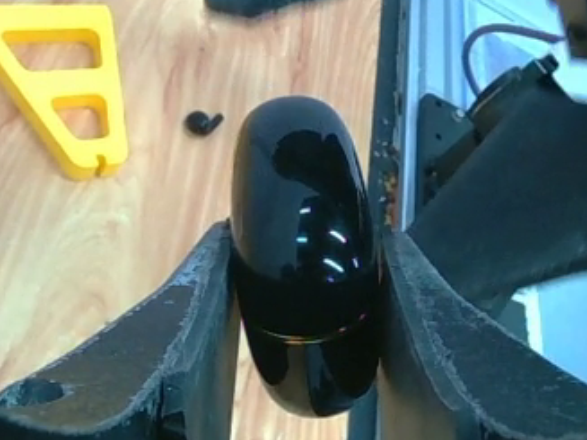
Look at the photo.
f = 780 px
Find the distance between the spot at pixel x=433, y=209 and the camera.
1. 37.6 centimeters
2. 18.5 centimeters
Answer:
2
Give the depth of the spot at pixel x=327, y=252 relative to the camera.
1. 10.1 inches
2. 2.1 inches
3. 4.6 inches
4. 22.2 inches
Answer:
3
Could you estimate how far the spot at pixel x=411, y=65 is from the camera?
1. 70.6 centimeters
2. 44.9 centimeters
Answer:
1
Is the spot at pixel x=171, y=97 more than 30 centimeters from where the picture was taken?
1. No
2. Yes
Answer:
2
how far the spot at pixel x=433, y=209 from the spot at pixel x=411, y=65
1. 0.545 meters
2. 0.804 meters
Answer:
1
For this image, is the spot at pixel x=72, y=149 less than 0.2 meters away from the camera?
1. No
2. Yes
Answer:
1
